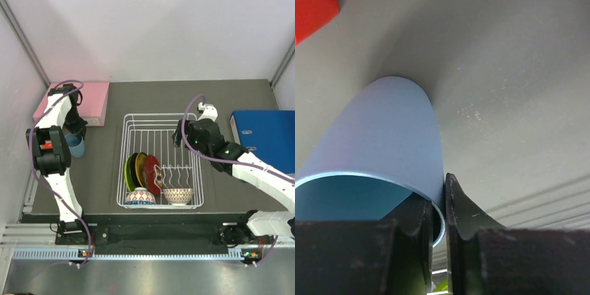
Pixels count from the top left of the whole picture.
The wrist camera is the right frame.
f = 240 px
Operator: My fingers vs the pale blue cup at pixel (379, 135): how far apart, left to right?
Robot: Left: 2.7 centimeters
